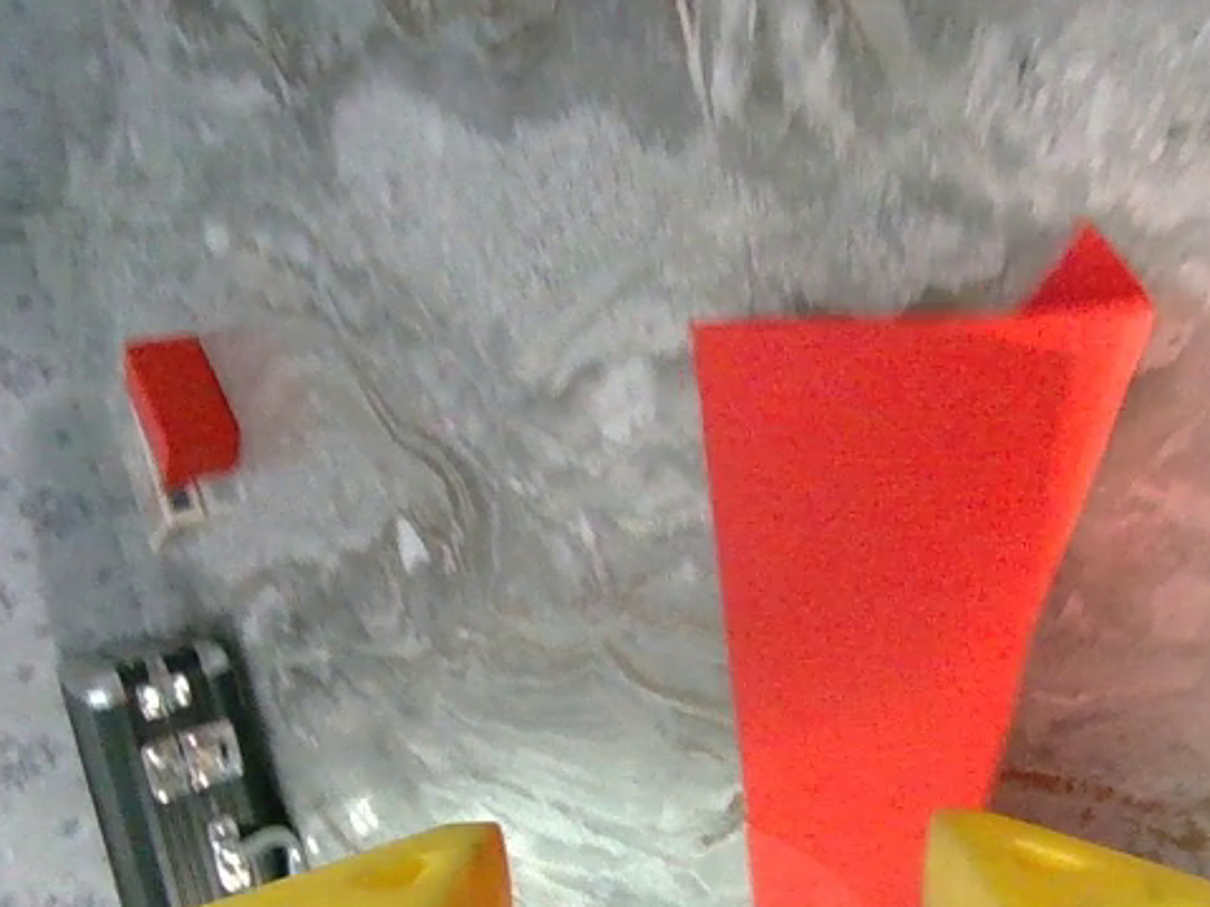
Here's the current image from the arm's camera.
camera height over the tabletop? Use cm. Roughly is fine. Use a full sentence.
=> The camera is 12 centimetres above the tabletop.
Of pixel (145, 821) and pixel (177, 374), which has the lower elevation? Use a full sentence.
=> Of pixel (145, 821) and pixel (177, 374), pixel (177, 374) is lower.
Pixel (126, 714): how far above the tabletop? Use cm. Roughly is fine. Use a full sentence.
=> Relative to the tabletop, the height of pixel (126, 714) is 6 centimetres.
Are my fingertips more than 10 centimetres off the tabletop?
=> nope
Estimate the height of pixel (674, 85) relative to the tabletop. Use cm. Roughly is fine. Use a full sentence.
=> Measured up from the tabletop, pixel (674, 85) is at 0 centimetres.
